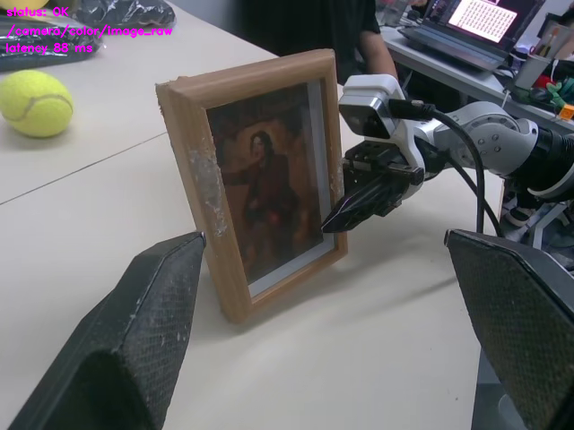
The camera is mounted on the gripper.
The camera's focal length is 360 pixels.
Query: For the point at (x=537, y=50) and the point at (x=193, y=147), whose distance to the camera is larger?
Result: The point at (x=537, y=50) sits farther back.
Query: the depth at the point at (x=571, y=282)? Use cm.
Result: 6.5 cm from the camera.
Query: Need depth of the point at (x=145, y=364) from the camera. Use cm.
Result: About 6.2 cm.
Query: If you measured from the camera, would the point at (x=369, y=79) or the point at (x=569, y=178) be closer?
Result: The point at (x=369, y=79) is closer to the camera.
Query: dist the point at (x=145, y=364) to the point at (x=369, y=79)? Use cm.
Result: I'd say 27.0 cm.
